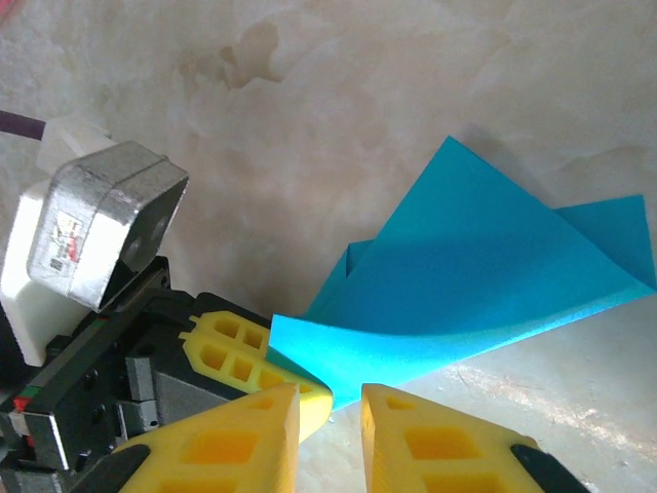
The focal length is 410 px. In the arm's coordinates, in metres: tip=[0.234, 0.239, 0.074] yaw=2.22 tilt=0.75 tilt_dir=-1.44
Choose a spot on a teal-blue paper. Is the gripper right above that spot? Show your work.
Teal-blue paper: at (473, 269)
Going straight down, the gripper lands at: (422, 348)
Error right in the picture ≈ 0.014 m
Error up in the picture ≈ 0.026 m
Picture right, in the arm's axes = (cos(yaw), sin(yaw)) = (cos(2.22), sin(2.22)) = (-0.605, 0.797)
Picture up, in the arm's axes = (-sin(yaw), cos(yaw)) = (-0.797, -0.605)
Move = error right × picture right + error up × picture up = 0.014 × (-0.605, 0.797) + 0.026 × (-0.797, -0.605) = (-0.029, -0.005) m
New position = tip + move = (0.234, 0.239) + (-0.029, -0.005) = (0.205, 0.234) m
Length of the move = √((-0.029)² + (-0.005)²) = 0.029 m
Lined up (within 0.02 m)? 0.029 ≥ 0.02, so no
